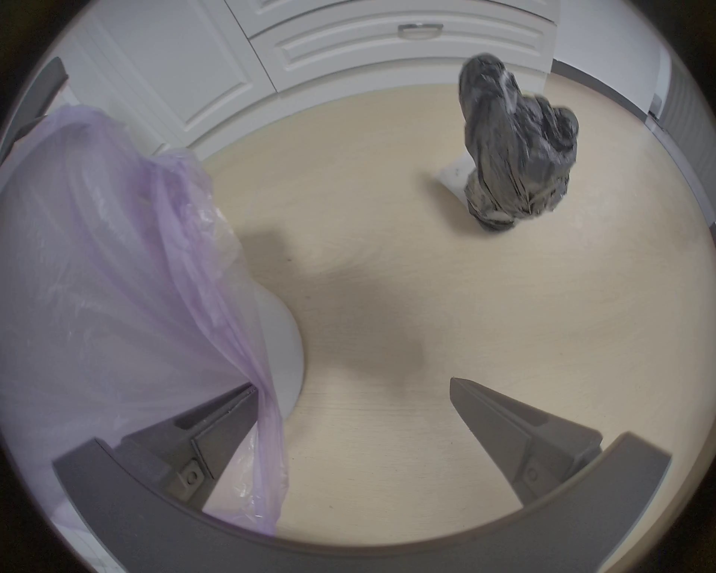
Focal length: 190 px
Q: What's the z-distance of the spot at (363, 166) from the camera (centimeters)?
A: 28 centimeters
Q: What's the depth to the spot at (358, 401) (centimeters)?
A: 17 centimeters
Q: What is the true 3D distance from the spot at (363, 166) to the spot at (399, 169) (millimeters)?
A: 59 millimeters
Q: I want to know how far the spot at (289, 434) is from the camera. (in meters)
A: 0.17 meters
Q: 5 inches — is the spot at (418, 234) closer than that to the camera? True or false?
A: False
